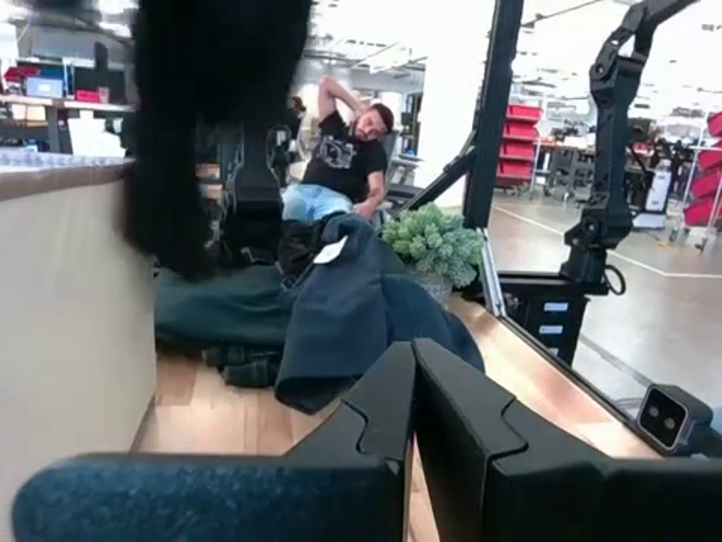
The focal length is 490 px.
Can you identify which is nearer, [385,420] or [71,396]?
[385,420]

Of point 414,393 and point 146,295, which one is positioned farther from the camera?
point 146,295

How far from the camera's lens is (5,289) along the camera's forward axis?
165 mm

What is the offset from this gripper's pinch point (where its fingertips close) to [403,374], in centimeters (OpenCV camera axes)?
(-0.4, -0.2, -2.6)

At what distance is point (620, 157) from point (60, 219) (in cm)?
83.4

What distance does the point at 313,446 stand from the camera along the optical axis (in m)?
0.061

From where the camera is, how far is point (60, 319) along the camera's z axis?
211 mm

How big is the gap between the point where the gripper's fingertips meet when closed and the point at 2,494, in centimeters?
16.4

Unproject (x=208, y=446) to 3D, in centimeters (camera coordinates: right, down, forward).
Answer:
(-11.5, 13.2, 36.5)

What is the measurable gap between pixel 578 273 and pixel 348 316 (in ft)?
2.085

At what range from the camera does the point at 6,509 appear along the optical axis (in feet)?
0.575

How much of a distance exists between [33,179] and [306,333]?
280 mm

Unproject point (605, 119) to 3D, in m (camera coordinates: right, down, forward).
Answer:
(0.402, -0.249, 0.793)

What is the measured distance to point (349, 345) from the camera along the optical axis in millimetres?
430

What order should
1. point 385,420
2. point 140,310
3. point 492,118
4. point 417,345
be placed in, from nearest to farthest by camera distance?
point 385,420 < point 417,345 < point 140,310 < point 492,118

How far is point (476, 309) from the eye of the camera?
2.382ft

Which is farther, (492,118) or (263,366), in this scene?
(492,118)

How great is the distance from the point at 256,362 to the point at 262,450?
0.101 metres

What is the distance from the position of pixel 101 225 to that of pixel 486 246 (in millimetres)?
615

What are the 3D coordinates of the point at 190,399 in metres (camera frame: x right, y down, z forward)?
(-0.146, 0.110, 0.418)

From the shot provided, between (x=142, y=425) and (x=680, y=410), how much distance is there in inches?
17.42

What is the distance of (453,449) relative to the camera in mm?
75

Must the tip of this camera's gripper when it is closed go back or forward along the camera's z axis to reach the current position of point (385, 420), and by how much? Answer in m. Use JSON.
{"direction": "back", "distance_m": 0.043}

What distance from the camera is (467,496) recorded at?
7.0 centimetres

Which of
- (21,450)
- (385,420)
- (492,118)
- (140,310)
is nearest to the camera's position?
(385,420)

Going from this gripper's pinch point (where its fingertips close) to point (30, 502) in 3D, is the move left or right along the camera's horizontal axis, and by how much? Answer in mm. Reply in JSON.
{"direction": "left", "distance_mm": 36}

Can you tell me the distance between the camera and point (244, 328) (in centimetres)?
47.7
